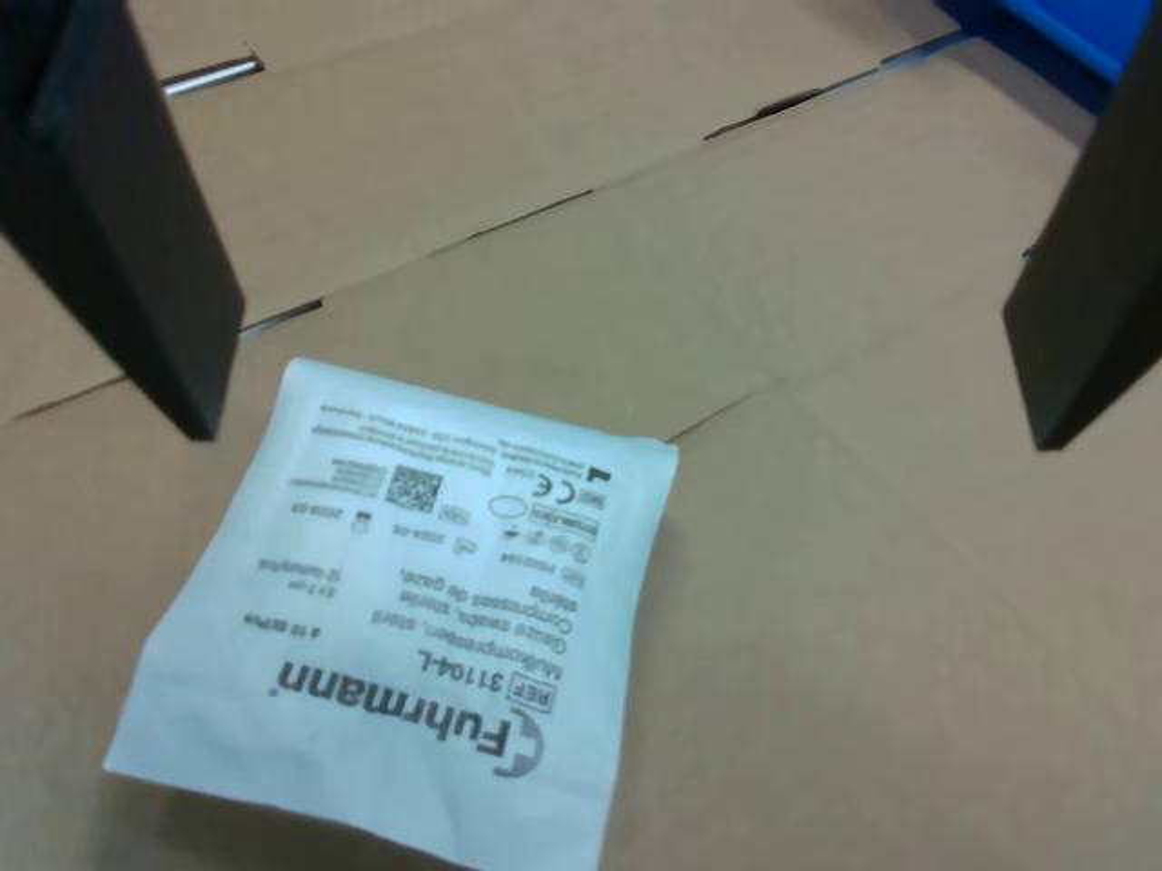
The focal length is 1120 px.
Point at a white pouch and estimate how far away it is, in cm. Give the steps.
Pixel: (389, 654)
Edges: (197, 568), (627, 668)
Span in pixels = √((627 − 197)² + (668 − 568)²) = 441 px
Actual span ≈ 7.0 cm
Depth = focal length × actual span ÷ span in pixels = 1120 × 7.0 ÷ 441 = 17.8 cm
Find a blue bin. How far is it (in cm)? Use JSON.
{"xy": [1099, 31], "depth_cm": 34.3}
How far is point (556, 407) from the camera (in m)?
0.250
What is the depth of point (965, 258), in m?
0.308
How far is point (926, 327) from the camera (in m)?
0.288
